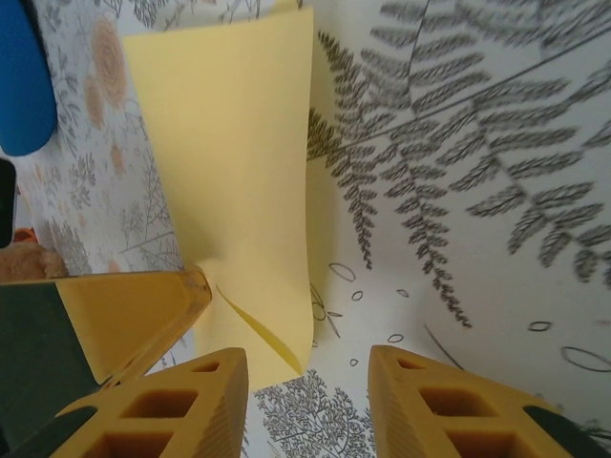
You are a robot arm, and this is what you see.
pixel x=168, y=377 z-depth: 7.5 cm
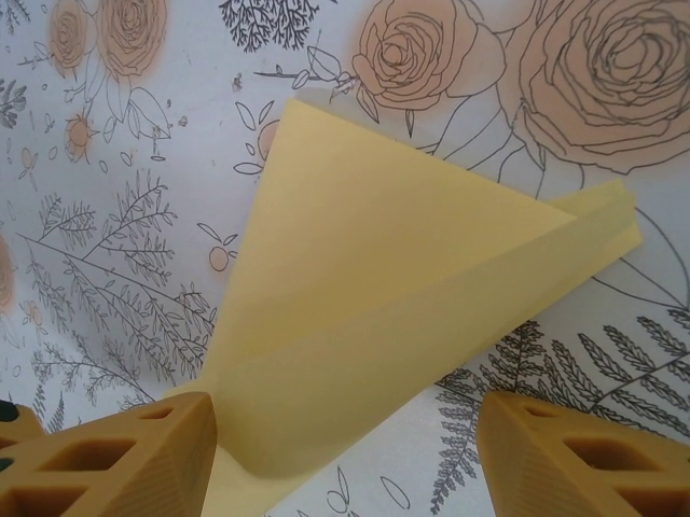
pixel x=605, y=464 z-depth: 7.3 cm
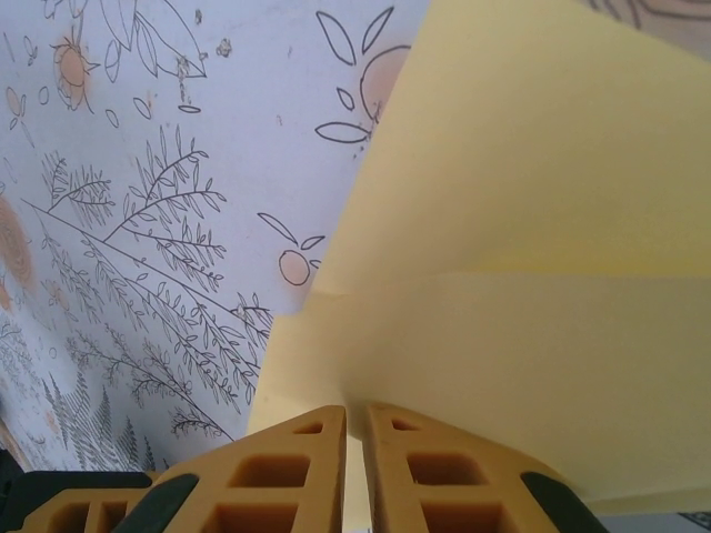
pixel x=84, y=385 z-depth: 20.0 cm
